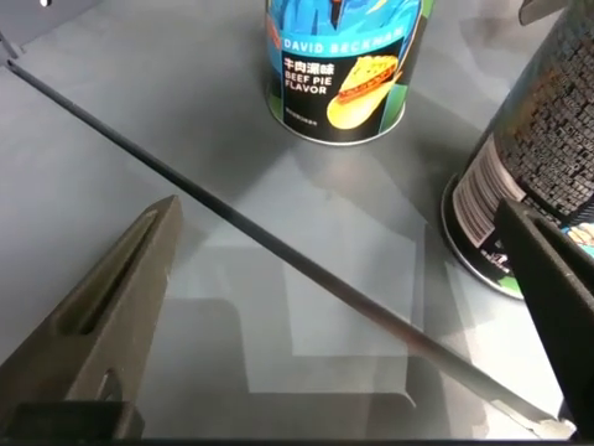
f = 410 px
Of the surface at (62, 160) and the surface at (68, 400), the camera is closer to the surface at (68, 400).
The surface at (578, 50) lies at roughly 9 centimeters from the camera.
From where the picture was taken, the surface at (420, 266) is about 16 centimeters away.
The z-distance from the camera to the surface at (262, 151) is 19 centimeters.
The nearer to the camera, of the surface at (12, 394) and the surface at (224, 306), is the surface at (12, 394).
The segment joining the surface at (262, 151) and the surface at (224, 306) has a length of 8 centimeters.
